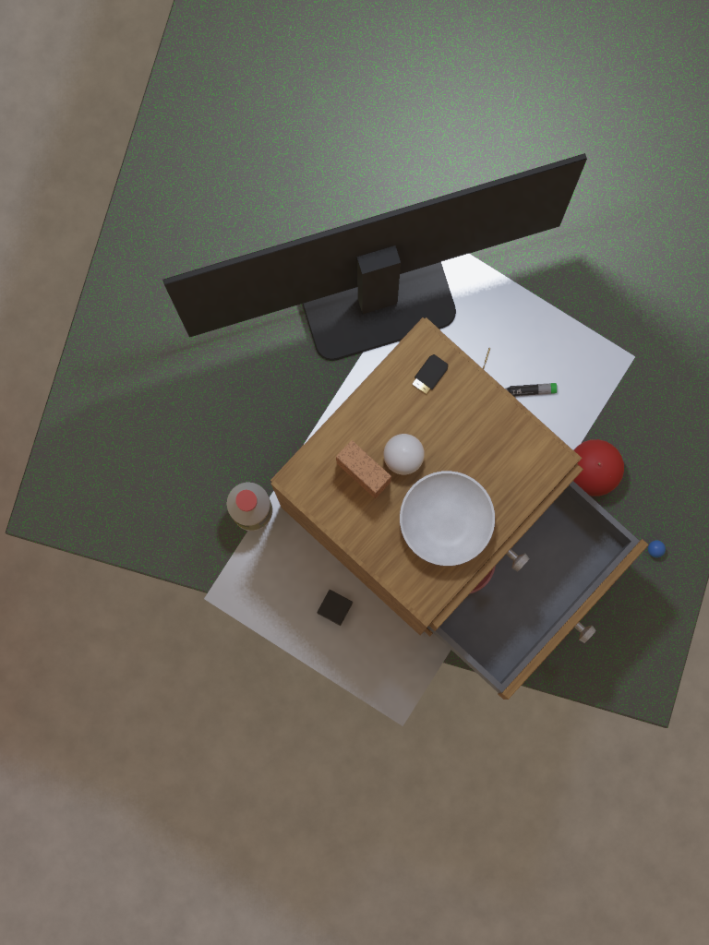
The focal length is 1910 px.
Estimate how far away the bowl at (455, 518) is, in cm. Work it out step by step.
Physical size: about 12.4 cm
Opposite edges: (400, 518), (494, 518)
Size in the image = 494 - 400 = 94 px
Depth = focal length * physical size / size in the image = 1910 * 12.4 / 94 = 252.0 cm
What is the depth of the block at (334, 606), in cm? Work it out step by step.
Physical size: about 3.9 cm
Opposite edges: (328, 618), (341, 595)
Size in the image = sqrt((341 - 328)^2 + (618 - 595)^2) = 26 px
Depth = focal length * physical size / size in the image = 1910 * 3.9 / 26 = 286.5 cm
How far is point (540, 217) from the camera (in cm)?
271.7
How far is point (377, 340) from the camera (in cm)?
287.1
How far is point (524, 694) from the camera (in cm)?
370.8
